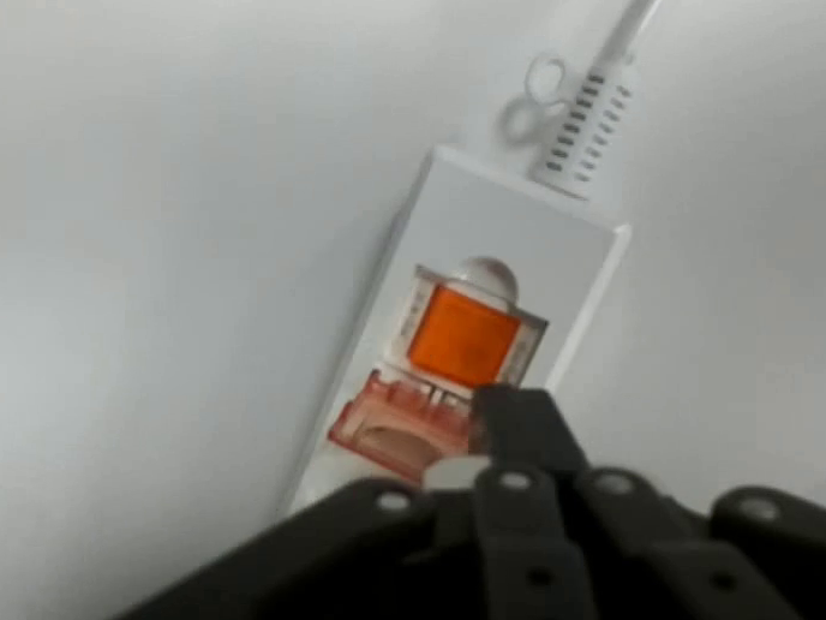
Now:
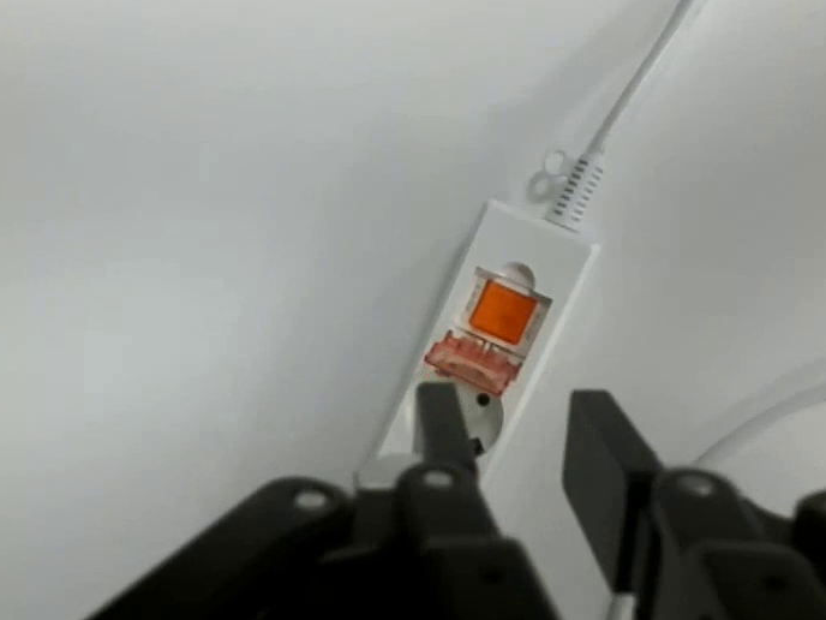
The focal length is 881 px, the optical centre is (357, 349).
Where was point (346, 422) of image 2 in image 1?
[222, 498]
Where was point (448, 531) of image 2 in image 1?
on the gripper
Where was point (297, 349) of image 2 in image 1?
[141, 386]
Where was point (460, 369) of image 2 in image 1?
[390, 438]
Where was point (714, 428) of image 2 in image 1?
hidden
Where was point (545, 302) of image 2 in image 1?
[535, 323]
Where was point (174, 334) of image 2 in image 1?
out of view
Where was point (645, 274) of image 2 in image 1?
[696, 271]
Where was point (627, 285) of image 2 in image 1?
[665, 288]
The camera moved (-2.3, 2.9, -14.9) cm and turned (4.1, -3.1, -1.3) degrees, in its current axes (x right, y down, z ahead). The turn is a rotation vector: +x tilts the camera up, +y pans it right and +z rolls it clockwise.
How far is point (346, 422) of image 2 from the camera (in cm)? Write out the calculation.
In image 1: (222, 498)
Lens distortion: small
With the camera's turn undone = (222, 498) rotated by (-4.1, 3.1, 1.3) degrees = (265, 560)
Disparity in y = 560 - 422 = 138 px
Pixels from centre = 560 - 349 = 211 px
Depth = (focal length * move down - pixels from centre * move ahead) / disparity = (881 * 2.9 - 211 * (-14.9)) / 138 = (2554.9 - (-3143.9)) / 138 = 5698.8 / 138 = 41.3 cm
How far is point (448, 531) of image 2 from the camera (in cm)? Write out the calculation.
In image 1: it moves with the camera, so can't triangulate
Estimated depth ~ 11.2 cm
